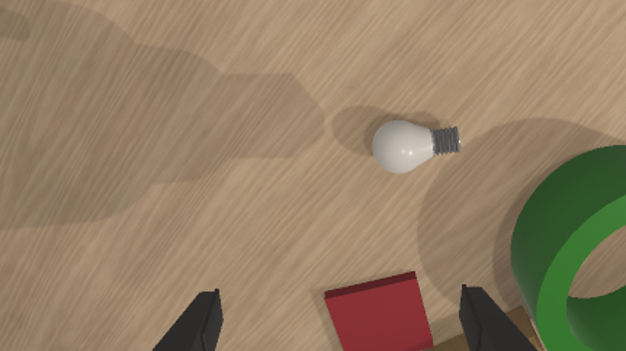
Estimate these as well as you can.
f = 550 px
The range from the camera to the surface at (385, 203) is 26 cm.
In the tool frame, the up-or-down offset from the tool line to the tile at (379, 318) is 10 cm down.
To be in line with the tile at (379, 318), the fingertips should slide 2 cm to the right.
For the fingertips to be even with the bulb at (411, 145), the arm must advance 11 cm.
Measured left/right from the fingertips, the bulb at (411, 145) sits 3 cm to the right.
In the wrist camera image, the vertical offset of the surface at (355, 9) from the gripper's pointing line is 5 cm up.
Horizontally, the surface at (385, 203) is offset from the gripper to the right.
